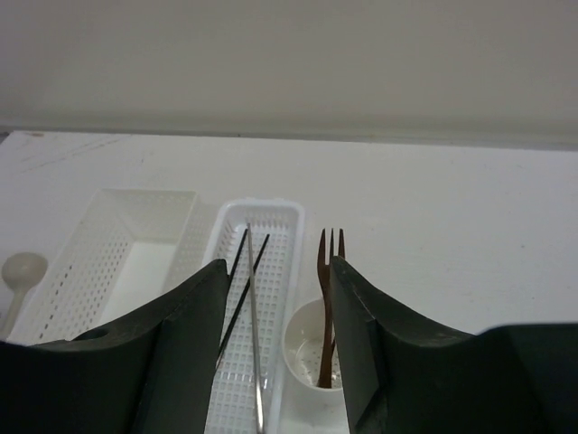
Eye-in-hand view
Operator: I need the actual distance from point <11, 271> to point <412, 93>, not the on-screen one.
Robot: about 57.4 cm
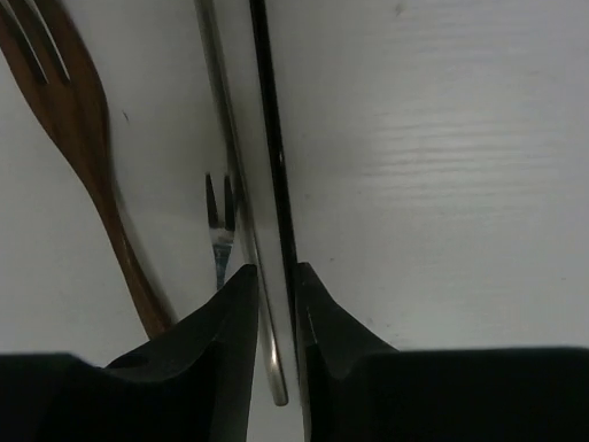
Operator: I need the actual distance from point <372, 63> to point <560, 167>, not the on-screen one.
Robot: about 7.3 cm
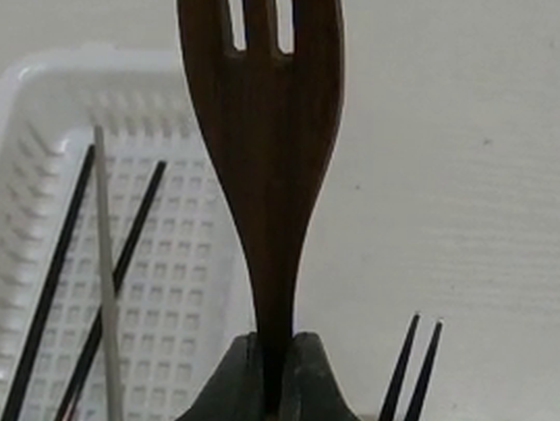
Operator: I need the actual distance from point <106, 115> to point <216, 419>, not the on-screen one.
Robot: about 24.8 cm
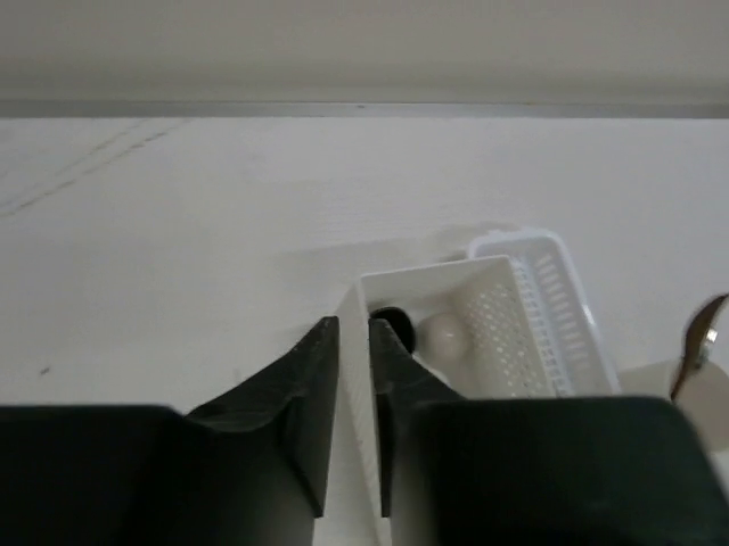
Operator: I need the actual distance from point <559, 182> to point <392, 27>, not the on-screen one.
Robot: about 24.7 cm
